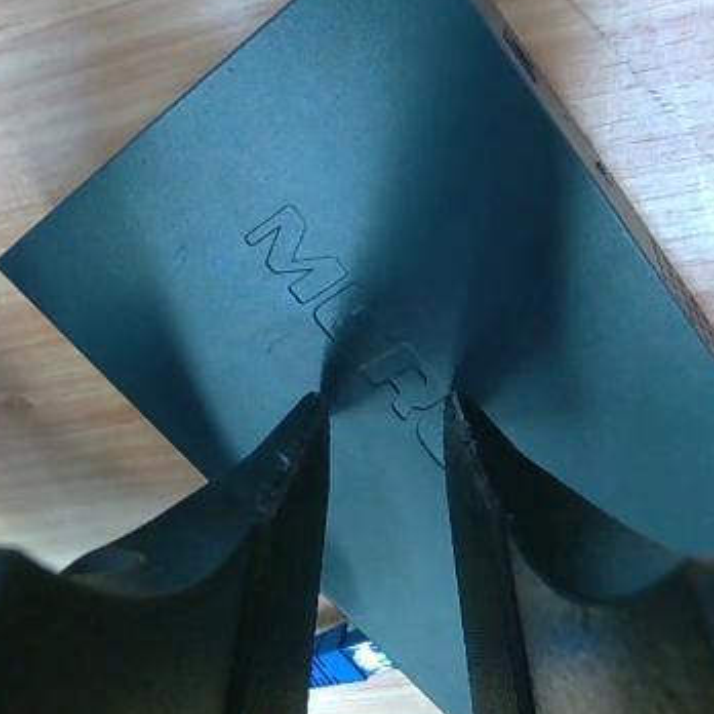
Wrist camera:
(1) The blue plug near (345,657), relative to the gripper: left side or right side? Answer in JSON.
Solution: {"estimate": "left"}
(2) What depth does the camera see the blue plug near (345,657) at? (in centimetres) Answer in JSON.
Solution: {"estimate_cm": 20.0}
